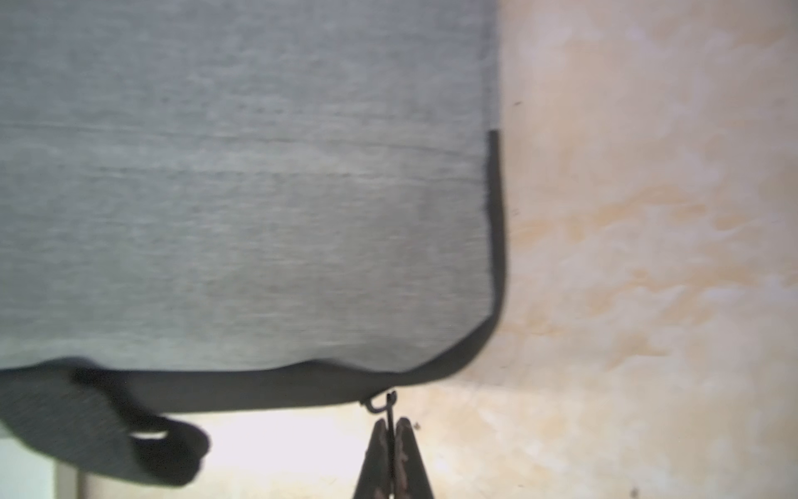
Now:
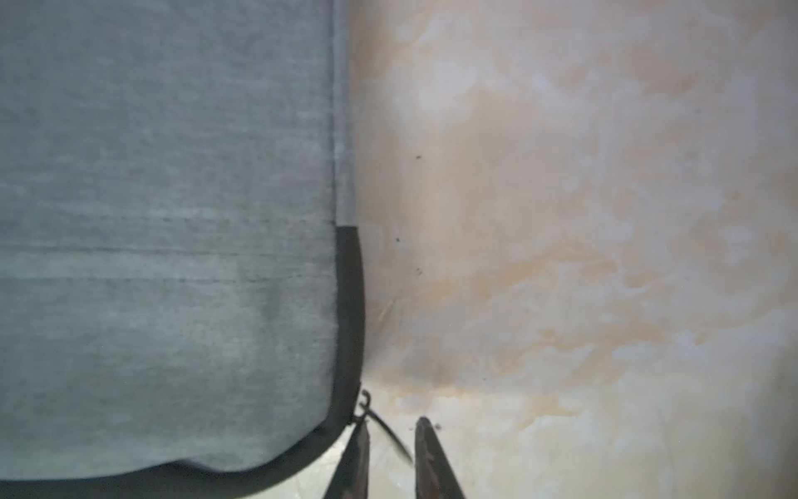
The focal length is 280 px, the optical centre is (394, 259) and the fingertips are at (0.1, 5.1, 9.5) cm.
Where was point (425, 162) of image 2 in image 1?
[524, 108]
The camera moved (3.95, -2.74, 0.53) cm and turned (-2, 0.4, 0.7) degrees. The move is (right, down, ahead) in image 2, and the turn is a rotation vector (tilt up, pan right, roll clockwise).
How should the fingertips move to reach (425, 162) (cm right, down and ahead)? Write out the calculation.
Match in image 1: (524, 108)
Lens distortion: small
Corrected for the turn = (524, 108) rotated by (2, -0.4, -0.7) degrees = (522, 94)
Parallax in x = 522 - 425 = 97 px
Pixels from centre = 522 - 394 = 128 px
Depth = (focal length * move right - pixels from centre * move ahead) / parallax = (280 * 3.95 - 128 * 0.53) / 97 = (1106 - 67.84) / 97 = 1038.16 / 97 = 10.7 cm
Right of the camera: about 1.2 cm
Down from the camera: about -3.4 cm
From the fingertips = (right, down, depth) - fingertips = (1.2, -3.4, 10.7) - (0.1, 5.1, 9.5) = (1.1, -8.5, 1.2) cm
Between the fingers? no
